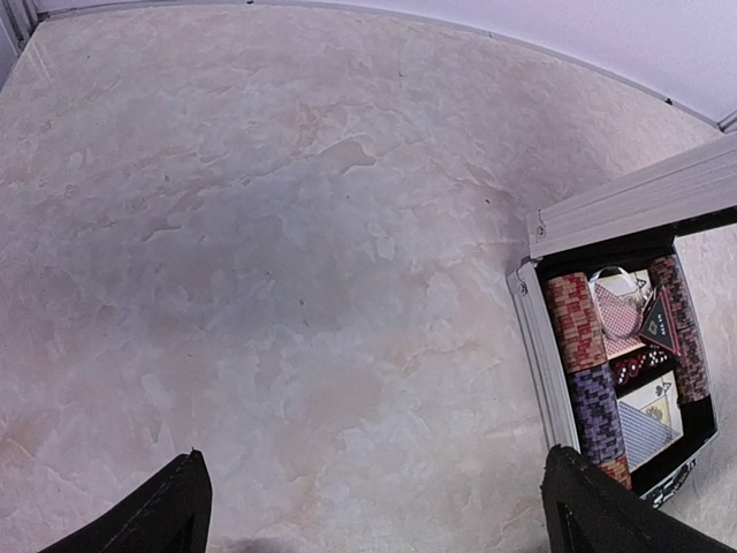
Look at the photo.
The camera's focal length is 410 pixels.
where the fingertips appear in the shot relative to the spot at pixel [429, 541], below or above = Above.
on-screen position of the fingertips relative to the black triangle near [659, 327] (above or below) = Below.
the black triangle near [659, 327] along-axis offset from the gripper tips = 7.0 inches.
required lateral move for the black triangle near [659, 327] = Right.
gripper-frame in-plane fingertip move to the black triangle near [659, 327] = 9.9 inches right, 3.2 inches down.
